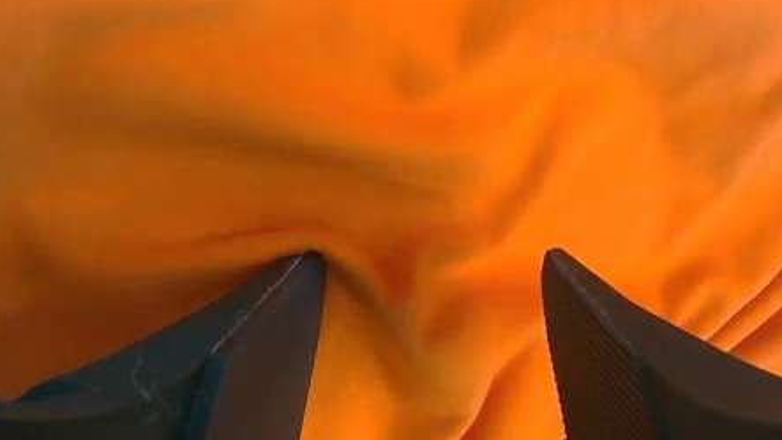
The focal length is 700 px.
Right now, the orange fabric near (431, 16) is 5.1 cm from the gripper tips.
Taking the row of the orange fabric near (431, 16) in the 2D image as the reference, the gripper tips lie below it.
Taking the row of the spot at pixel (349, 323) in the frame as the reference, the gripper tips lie above it.
